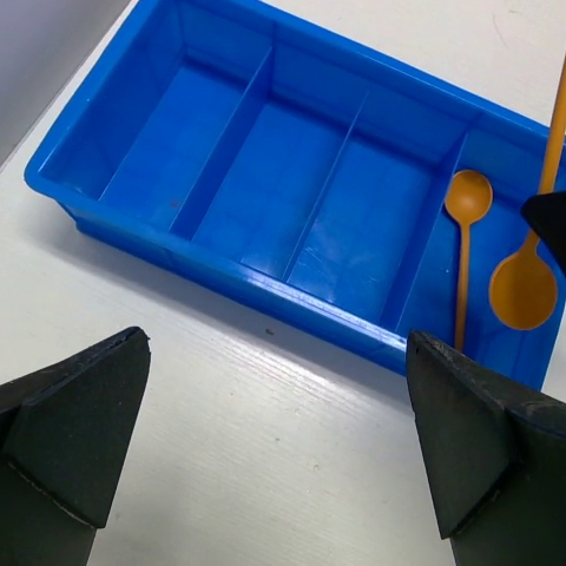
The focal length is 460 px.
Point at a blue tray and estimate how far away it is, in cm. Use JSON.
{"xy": [238, 146], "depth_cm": 38.0}
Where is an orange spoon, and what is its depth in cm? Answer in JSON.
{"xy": [521, 285], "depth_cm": 26.3}
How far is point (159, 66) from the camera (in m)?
0.363
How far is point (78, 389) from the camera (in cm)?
10.3
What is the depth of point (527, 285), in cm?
26.2
